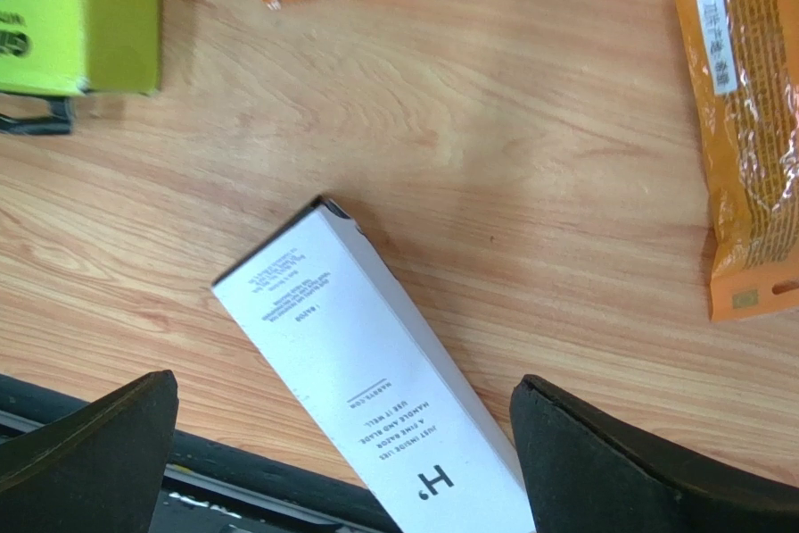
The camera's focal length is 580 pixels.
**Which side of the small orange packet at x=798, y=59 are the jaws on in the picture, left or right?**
Left

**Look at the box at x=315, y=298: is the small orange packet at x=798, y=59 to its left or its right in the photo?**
Right

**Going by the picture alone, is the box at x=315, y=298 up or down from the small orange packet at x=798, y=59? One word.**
Down

